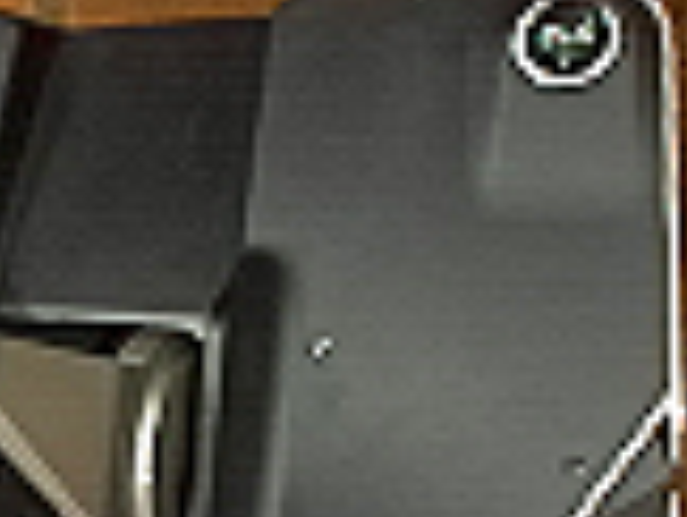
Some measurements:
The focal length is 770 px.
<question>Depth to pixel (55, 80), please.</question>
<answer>Around 52.3 centimeters.</answer>
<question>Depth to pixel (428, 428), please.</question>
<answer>Around 37.9 centimeters.</answer>
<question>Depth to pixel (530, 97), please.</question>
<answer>Around 42.4 centimeters.</answer>
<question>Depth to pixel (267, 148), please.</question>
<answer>Around 43.7 centimeters.</answer>
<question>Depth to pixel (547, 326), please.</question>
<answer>Around 38.7 centimeters.</answer>
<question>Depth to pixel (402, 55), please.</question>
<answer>Around 44.4 centimeters.</answer>
